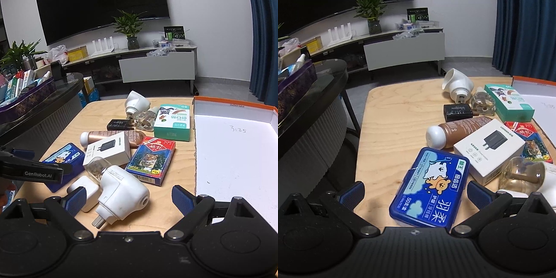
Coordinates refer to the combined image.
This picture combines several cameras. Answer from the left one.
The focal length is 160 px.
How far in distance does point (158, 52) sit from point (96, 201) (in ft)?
4.044

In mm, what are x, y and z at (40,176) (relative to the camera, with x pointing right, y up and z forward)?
(-119, -44, 163)

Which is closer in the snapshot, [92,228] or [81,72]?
[92,228]

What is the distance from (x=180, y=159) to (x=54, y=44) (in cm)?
201.8

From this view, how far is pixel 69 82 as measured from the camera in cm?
61.1

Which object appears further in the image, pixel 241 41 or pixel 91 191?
pixel 241 41

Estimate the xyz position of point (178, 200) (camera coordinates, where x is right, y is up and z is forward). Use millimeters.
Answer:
(31, -46, 112)

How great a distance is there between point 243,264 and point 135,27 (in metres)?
1.590

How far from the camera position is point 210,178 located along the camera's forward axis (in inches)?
8.91

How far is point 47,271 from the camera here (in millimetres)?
30

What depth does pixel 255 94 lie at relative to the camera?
1.321 meters

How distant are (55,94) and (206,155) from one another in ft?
1.687

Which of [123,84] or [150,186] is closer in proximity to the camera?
[150,186]

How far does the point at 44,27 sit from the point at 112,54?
1.036 m

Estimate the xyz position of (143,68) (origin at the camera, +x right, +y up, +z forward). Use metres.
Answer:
(0.046, 0.573, 1.196)

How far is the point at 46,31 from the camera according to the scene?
1323 millimetres

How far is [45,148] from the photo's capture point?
1.700 ft

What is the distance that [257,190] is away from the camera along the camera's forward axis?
189 mm

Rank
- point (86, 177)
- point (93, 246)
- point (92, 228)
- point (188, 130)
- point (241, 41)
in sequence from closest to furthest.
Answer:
point (93, 246) < point (92, 228) < point (86, 177) < point (188, 130) < point (241, 41)

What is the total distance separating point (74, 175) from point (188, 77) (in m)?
1.204

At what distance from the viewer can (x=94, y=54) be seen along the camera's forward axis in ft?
4.637

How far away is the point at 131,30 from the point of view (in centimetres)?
119.0

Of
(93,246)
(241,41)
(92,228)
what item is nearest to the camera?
(93,246)
